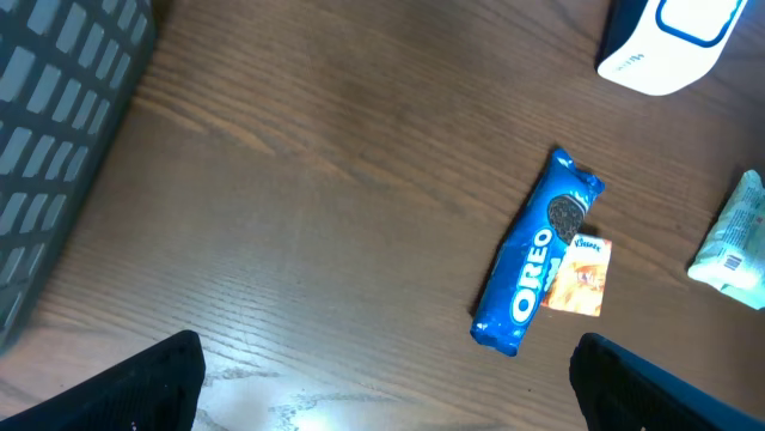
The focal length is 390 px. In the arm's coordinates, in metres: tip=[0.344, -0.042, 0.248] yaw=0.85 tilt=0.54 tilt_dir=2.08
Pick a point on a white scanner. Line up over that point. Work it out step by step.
White scanner: pixel (667, 35)
Going straight down, the gripper lands at: (327, 266)
Gap right in the image ≈ 0.291 m
Gap up in the image ≈ 0.206 m
Image right, in the arm's axes = (cos(yaw), sin(yaw)) = (cos(0.85), sin(0.85)) = (0.660, 0.751)
Image up, in the arm's axes = (-sin(yaw), cos(yaw)) = (-0.751, 0.660)
Move = gap right × image right + gap up × image up = 0.291 × (0.660, 0.751) + 0.206 × (-0.751, 0.660) = (0.037, 0.355) m
Goal = tip + move = (0.344, -0.042) + (0.037, 0.355) = (0.381, 0.313) m
Distance to move = √(0.037² + 0.355²) = 0.357 m
Lined up before the move (within 0.02 m)? 0.357 ≥ 0.02, so no
